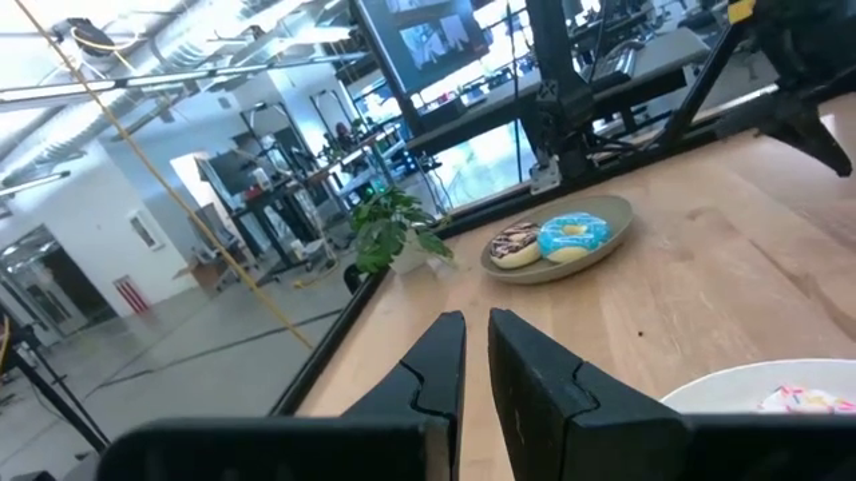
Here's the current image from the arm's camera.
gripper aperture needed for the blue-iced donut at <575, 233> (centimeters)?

Measured across, the blue-iced donut at <575, 233> comes to 8 centimeters.

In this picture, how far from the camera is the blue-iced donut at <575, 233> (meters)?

Relative to the camera, the blue-iced donut at <575, 233> sits at a depth of 0.50 meters.

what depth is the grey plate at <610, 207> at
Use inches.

Seen from the camera, the grey plate at <610, 207> lies at a depth of 22 inches.

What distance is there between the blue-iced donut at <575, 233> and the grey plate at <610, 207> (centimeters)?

In the real scene, the blue-iced donut at <575, 233> and the grey plate at <610, 207> are separated by 10 centimeters, point to point.

